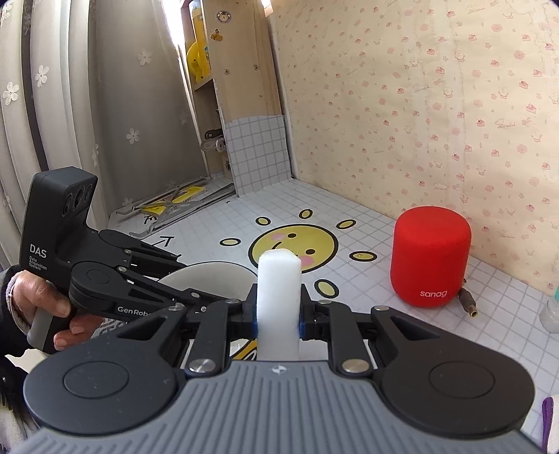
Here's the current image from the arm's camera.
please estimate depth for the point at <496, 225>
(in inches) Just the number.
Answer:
8.8
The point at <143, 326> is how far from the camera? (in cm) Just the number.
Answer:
6.9
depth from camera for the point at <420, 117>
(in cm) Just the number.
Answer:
26.4
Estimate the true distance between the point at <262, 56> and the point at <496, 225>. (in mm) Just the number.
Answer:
507
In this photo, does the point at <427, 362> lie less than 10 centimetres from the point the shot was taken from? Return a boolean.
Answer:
true
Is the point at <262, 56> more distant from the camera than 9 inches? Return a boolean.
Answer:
true
